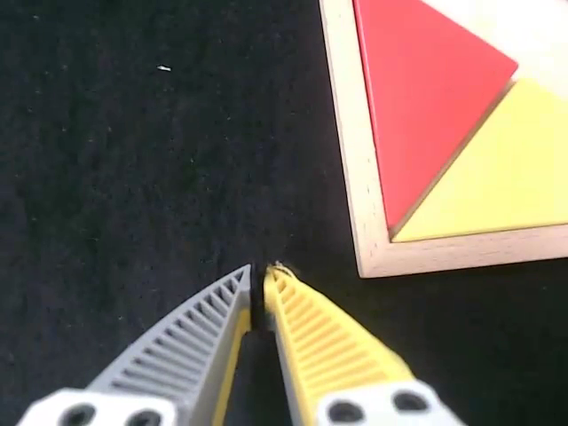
Prompt: What's the camera's distance to the surface at <555, 294> in centimeters? Round it.
Response: about 13 cm

Prompt: Give the range difference of the surface at <53, 88> relative to the surface at <274, 305>. (Unit: centimeters) Round it.
Response: about 4 cm

Prompt: Is it the case that the surface at <537, 402> lies farther from the camera than the surface at <332, 358>? Yes or no?
Response: yes

